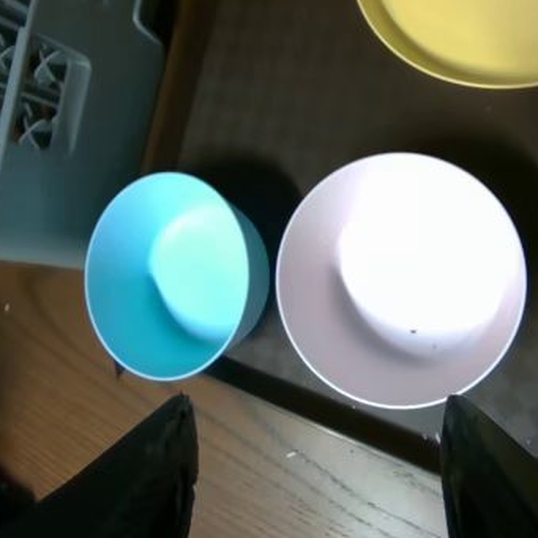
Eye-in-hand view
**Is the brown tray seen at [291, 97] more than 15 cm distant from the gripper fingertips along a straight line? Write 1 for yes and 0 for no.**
1

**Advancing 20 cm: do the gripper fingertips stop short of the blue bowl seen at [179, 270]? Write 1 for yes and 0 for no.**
1

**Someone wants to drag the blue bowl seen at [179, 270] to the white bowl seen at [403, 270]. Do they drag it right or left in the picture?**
right

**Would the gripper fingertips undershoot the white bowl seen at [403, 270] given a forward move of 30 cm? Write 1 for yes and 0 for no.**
0

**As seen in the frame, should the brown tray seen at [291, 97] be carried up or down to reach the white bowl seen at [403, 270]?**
down

